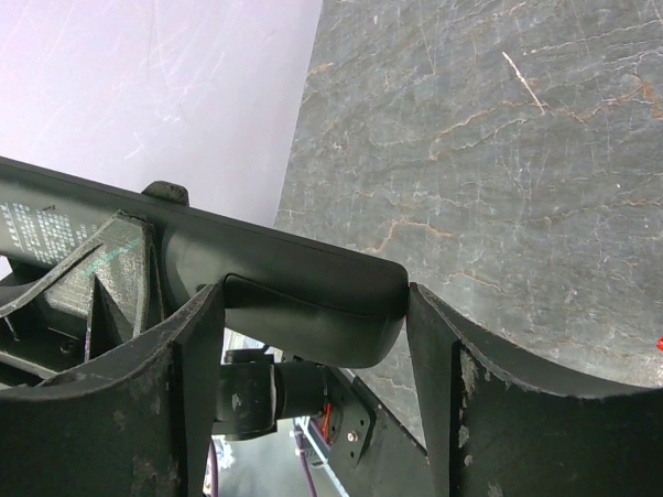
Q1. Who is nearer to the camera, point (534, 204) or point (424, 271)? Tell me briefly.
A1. Point (534, 204), I think.

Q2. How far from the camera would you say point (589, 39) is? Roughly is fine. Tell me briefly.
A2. That's 0.28m.

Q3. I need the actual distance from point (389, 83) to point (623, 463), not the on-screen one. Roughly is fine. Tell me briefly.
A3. That's roughly 0.45m.

